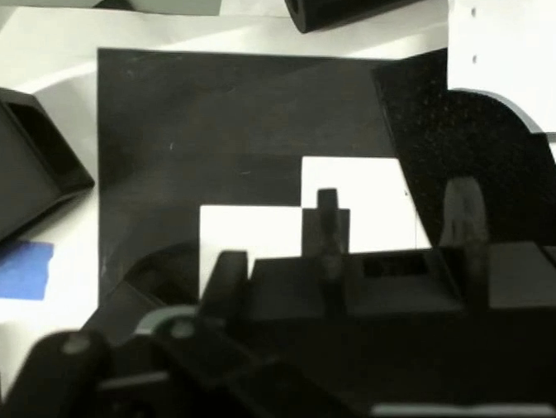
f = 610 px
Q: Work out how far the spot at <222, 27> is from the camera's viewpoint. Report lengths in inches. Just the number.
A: 9.7
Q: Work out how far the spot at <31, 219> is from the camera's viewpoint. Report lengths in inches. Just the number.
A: 8.0
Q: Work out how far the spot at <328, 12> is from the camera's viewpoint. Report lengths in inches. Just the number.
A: 8.7
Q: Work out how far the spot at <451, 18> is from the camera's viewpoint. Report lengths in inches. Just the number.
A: 8.9
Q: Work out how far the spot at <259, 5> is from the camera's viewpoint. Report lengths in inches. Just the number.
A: 9.7
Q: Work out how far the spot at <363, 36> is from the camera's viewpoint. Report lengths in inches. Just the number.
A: 9.9
